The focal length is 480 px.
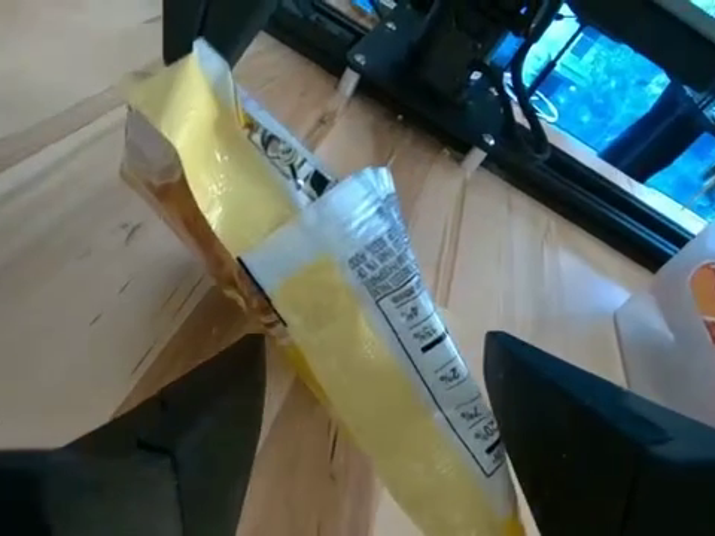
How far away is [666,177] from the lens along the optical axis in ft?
7.764

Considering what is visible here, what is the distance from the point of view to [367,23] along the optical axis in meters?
0.423

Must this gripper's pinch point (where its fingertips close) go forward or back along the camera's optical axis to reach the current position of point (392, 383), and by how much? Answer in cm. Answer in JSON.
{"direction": "back", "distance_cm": 2.9}

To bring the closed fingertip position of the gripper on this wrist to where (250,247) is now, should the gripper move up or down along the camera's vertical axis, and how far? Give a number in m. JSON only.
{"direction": "up", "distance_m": 0.022}

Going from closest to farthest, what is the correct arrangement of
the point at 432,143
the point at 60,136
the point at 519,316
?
the point at 60,136 < the point at 519,316 < the point at 432,143

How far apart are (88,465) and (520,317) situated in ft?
0.837

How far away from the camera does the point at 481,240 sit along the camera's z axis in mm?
305

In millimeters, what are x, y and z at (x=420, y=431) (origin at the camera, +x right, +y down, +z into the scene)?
(11, 27, 82)

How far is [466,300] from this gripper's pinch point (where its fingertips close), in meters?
0.156

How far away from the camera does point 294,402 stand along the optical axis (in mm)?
170

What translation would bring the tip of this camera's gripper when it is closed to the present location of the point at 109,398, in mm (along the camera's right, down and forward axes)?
(-81, 21, 32)

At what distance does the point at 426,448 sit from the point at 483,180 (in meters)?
0.307

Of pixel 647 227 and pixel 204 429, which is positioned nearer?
pixel 204 429

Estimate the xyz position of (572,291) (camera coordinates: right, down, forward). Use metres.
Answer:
(0.138, 0.015, 0.317)

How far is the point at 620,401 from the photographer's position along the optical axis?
0.242 feet

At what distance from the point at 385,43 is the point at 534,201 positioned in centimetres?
16.8

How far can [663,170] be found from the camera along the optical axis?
7.585 feet

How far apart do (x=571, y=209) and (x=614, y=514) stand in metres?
0.356

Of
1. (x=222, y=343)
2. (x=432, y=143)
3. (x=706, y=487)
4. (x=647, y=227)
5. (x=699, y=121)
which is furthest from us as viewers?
(x=699, y=121)

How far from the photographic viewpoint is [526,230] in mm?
343

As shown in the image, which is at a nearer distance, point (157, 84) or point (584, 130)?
point (157, 84)

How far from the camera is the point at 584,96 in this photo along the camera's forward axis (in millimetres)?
3122

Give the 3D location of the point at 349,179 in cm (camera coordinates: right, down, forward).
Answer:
(-0.1, -1.4, 7.9)

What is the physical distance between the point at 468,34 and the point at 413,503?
325 mm

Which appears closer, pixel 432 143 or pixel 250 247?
pixel 250 247

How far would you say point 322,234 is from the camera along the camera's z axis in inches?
3.01
